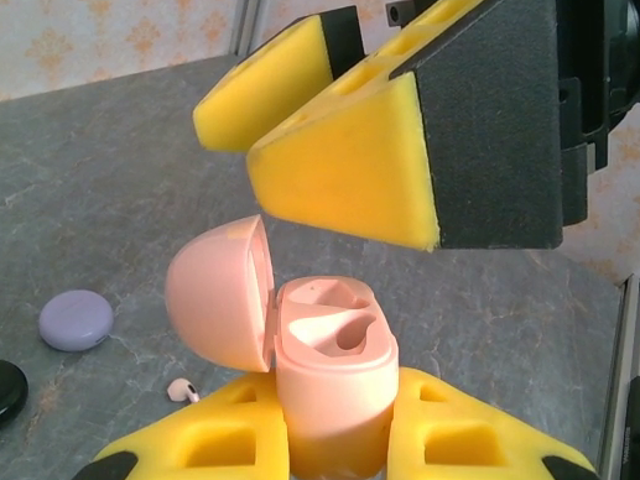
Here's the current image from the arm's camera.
<question>Which is nearest the camera out of the lavender disc at <74, 321> and the spot at pixel <349, 151>?</question>
<answer>spot at pixel <349, 151></answer>
<question>Give me the range from the camera to the pink charging case at <331, 374>. (Unit: mm) Digits only.</question>
<answer>71</answer>
<question>how far is the spot at pixel <419, 285> from the pink charging case at <331, 374> in real life
(Unit: mm) Digits only.</question>
<answer>469</answer>
